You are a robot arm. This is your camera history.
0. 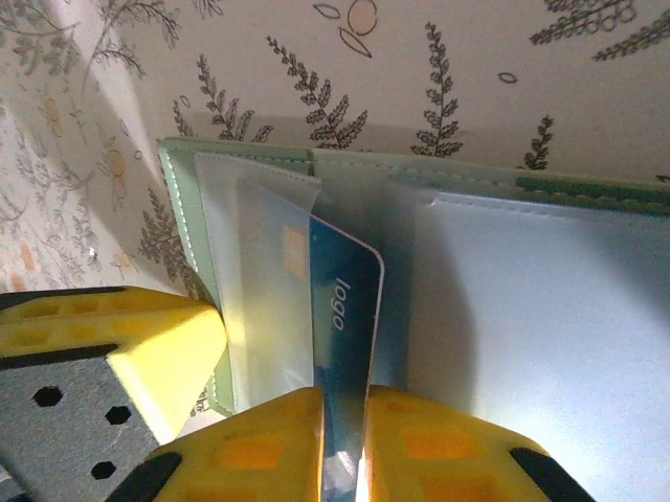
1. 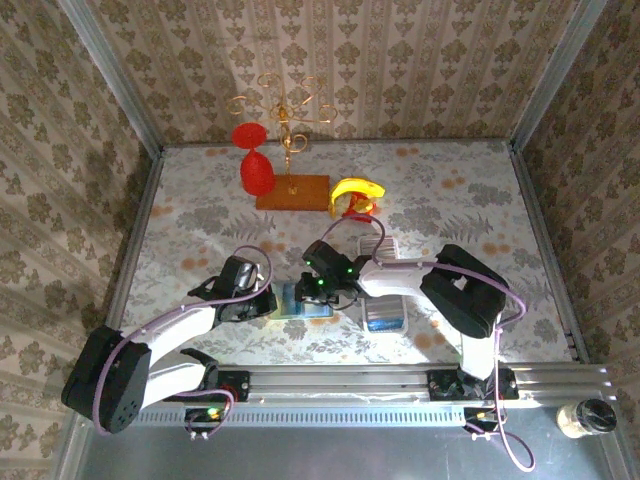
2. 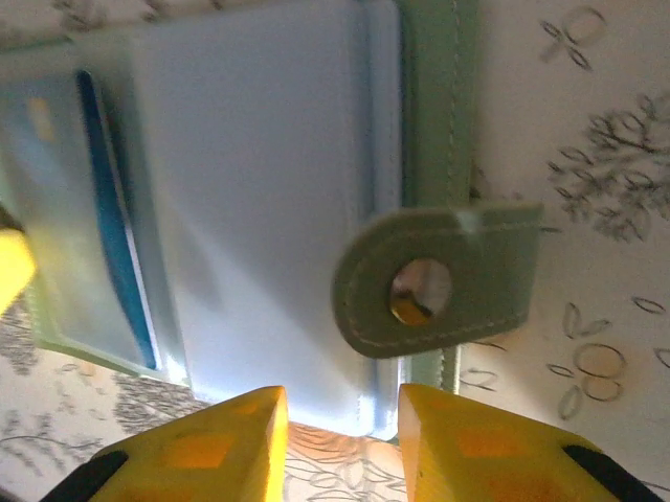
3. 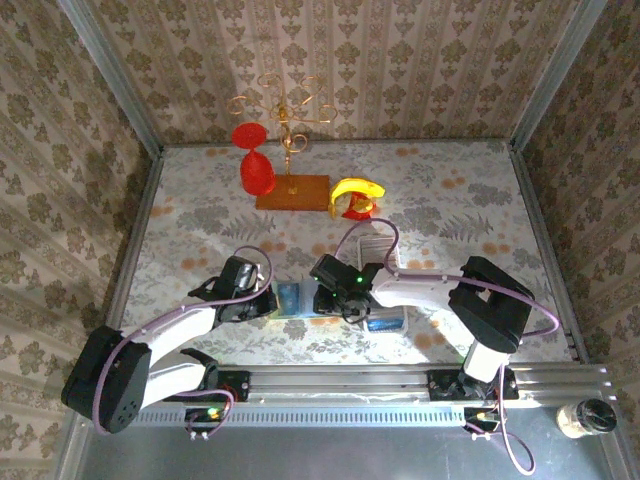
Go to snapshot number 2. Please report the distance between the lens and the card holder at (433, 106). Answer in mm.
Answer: about 80 mm
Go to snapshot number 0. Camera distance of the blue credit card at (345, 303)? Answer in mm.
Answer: about 85 mm
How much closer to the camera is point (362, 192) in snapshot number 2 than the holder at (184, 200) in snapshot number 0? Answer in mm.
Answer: 36 mm
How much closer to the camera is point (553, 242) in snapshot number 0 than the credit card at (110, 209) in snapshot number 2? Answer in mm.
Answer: 52 mm
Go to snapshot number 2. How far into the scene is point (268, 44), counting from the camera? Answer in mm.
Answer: about 86 mm
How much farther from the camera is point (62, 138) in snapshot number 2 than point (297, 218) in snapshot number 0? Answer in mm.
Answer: 24 mm
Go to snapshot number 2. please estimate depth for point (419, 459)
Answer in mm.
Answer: about 74 mm
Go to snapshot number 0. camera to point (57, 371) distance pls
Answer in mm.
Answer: about 99 mm
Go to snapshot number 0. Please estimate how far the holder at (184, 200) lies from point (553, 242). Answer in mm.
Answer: about 100 mm
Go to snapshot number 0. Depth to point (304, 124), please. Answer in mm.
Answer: about 101 mm
